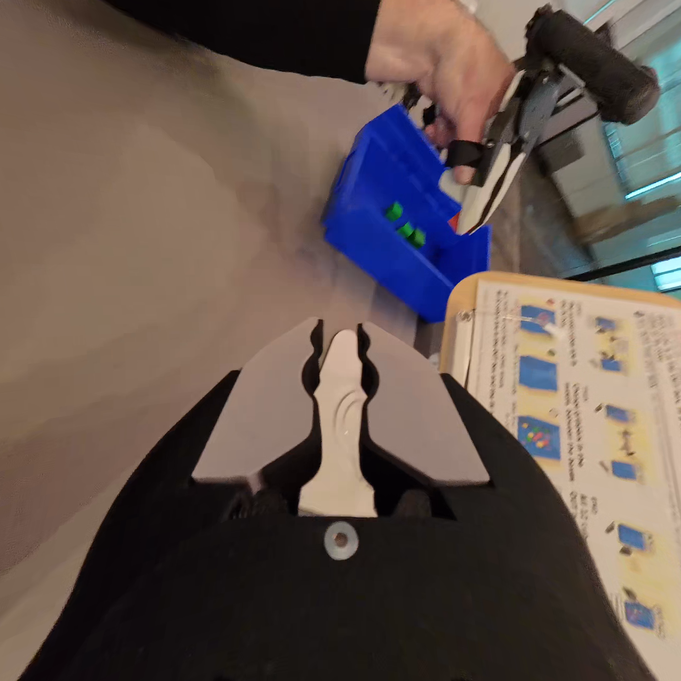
| the point at (642, 27) depth | 326.5 cm |
| true distance the point at (533, 358) to the point at (647, 29) | 574.5 cm |
| range to the point at (647, 29) | 327.3 cm |
| the point at (533, 358) or the point at (288, 100) farther away | The point at (288, 100) |
